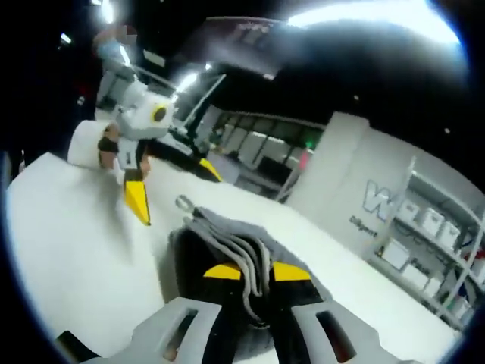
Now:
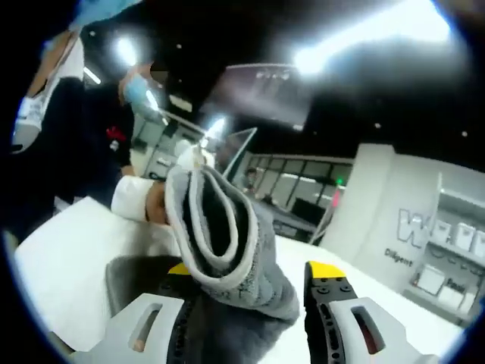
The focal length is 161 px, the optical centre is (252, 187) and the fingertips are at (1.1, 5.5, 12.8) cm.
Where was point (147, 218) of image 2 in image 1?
[100, 163]
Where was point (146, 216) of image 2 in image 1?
[100, 161]
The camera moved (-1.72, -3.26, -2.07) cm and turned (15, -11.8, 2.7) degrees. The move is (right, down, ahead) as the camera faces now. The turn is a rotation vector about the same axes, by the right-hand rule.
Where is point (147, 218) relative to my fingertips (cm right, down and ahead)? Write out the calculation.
Match in image 1: (100, 163)
Lens distortion: too large to triangulate
Depth by eye ~ 25.9 cm
Right of the camera ~ -20.3 cm
Down from the camera ~ 5.8 cm
Offset = (right, down, depth) - fingertips = (-20.3, 5.8, 25.9) - (1.1, 5.5, 12.8) = (-21.4, 0.3, 13.1) cm
Between the fingers? no
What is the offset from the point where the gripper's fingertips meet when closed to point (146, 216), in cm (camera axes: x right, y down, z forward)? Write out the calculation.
Match in image 1: (100, 161)
Lens distortion: too large to triangulate
Depth by eye ~ 25.8 cm
Right of the camera ~ -20.3 cm
Down from the camera ~ 5.5 cm
Offset = (right, down, depth) - fingertips = (-20.3, 5.5, 25.8) - (1.1, 5.5, 12.8) = (-21.4, 0.0, 13.0) cm
Between the fingers? no
